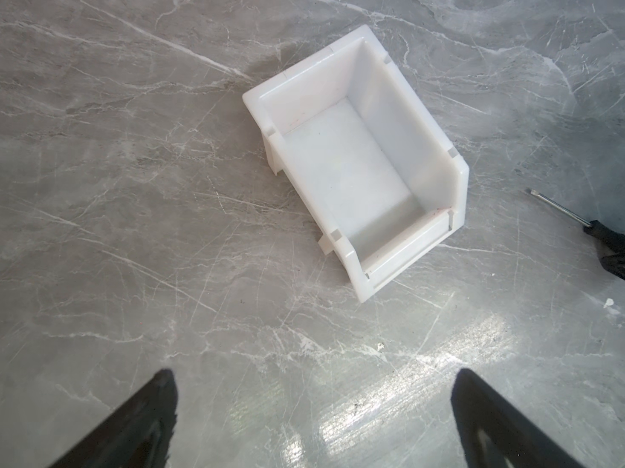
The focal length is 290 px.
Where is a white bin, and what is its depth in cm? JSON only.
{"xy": [374, 166], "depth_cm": 30.1}
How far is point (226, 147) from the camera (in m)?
0.294
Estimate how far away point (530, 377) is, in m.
0.276
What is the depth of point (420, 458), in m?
0.258
